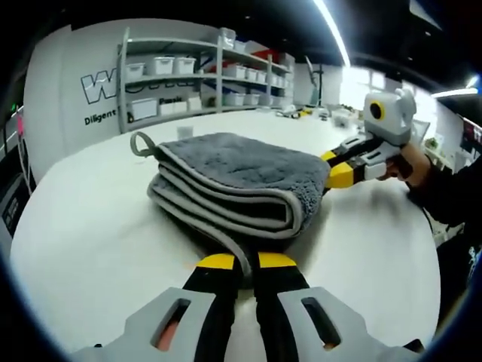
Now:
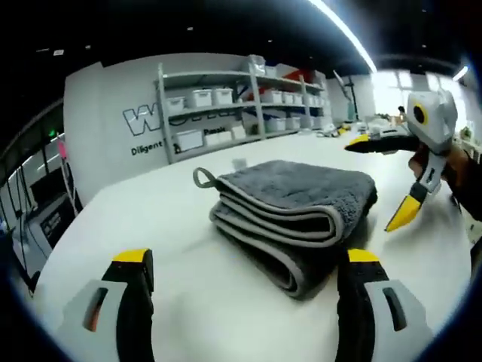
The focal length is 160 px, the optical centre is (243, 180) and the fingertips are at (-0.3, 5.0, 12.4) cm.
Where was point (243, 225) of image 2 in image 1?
[182, 203]
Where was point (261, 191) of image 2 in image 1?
[205, 164]
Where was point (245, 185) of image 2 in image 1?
[187, 155]
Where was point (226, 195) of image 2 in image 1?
[165, 166]
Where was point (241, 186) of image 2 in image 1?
[182, 156]
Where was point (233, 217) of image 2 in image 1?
[170, 192]
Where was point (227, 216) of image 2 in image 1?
[164, 190]
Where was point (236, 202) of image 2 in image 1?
[176, 175]
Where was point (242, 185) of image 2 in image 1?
[184, 155]
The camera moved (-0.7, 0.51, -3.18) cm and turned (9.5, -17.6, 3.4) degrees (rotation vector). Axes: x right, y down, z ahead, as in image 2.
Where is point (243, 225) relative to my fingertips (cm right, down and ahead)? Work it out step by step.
In image 1: (182, 203)
Lens distortion: small
Without the rotation = (182, 203) rotated by (-9.5, 17.6, -3.4) degrees = (235, 231)
Parallax in x = 235 - 243 = -8 px, too small to triangulate
Estimated depth ≈ 16.0 cm
Right of the camera = (x - centre x) · depth / focal length = (243 - 243) · 16.0 / 160 = 0.0 cm
Down from the camera = (y - centre y) · depth / focal length = (225 - 180) · 16.0 / 160 = 4.5 cm
From the fingertips = (right, down, depth) - fingertips = (0.0, 4.5, 16.0) - (-0.3, 5.0, 12.4) = (0.3, -0.5, 3.6) cm
Between the fingers? no
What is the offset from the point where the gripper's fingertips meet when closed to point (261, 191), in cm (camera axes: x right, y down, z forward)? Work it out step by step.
In image 1: (205, 164)
Lens distortion: small
Without the rotation = (205, 164) rotated by (-9.5, 17.6, -3.4) degrees = (255, 192)
Parallax in x = 255 - 261 = -6 px, too small to triangulate
Estimated depth ≈ 17.0 cm
Right of the camera = (x - centre x) · depth / focal length = (261 - 243) · 17.0 / 160 = 1.9 cm
Down from the camera = (y - centre y) · depth / focal length = (191 - 180) · 17.0 / 160 = 1.2 cm
From the fingertips = (right, down, depth) - fingertips = (1.9, 1.2, 17.0) - (-0.3, 5.0, 12.4) = (2.2, -3.8, 4.6) cm
Between the fingers? no
